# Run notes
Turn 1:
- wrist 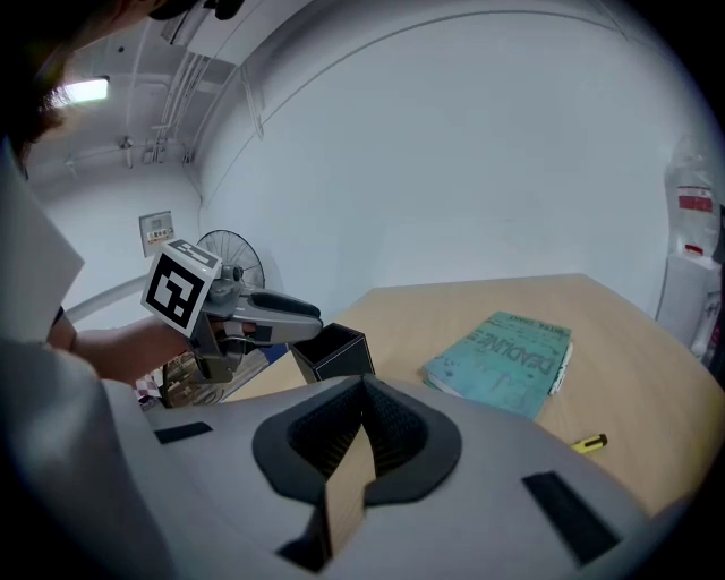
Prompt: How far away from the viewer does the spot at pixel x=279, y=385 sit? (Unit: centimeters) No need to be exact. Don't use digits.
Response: thirty-two centimetres

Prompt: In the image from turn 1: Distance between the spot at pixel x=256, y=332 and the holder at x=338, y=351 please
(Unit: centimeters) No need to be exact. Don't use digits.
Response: ten centimetres

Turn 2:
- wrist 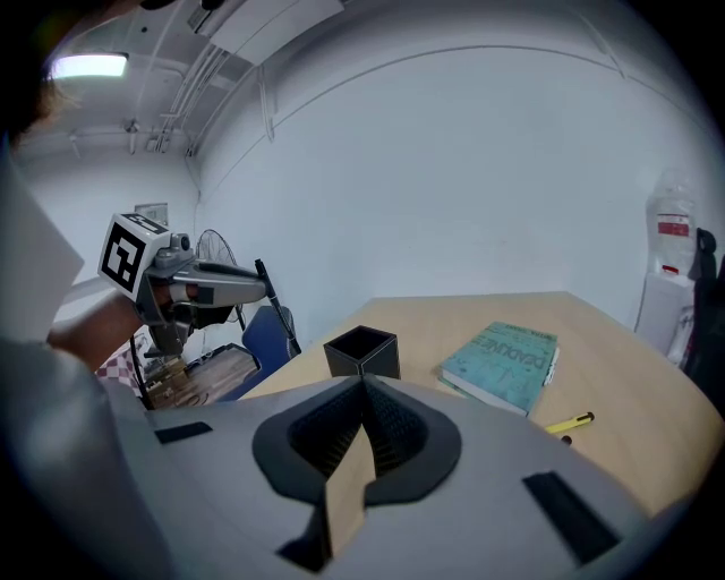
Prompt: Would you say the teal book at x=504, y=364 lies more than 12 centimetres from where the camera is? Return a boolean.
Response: true

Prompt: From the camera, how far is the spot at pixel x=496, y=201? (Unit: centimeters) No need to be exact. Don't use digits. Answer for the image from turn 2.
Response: fifty-seven centimetres

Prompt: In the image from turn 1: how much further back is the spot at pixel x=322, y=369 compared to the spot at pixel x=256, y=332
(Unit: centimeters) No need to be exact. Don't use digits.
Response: three centimetres

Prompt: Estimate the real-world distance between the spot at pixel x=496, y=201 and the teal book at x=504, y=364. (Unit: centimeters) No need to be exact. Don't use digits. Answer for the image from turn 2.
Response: sixty-nine centimetres

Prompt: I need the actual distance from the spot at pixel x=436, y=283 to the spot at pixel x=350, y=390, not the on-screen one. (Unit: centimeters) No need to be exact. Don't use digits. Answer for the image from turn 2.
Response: seventy-eight centimetres

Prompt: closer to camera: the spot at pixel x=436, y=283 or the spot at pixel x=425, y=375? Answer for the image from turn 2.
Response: the spot at pixel x=425, y=375

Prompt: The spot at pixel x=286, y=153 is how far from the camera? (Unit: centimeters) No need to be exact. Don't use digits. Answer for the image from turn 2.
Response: ninety-four centimetres

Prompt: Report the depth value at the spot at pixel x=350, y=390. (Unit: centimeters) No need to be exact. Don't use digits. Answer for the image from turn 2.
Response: nine centimetres

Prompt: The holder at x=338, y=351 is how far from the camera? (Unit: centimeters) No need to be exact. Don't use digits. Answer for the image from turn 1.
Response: twenty-one centimetres

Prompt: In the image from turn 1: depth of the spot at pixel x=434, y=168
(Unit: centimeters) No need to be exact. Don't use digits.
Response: fifty-eight centimetres

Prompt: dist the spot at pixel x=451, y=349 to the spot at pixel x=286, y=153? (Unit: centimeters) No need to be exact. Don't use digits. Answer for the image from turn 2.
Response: one hundred forty-four centimetres

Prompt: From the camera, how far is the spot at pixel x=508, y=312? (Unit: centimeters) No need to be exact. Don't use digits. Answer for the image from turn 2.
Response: forty-eight centimetres

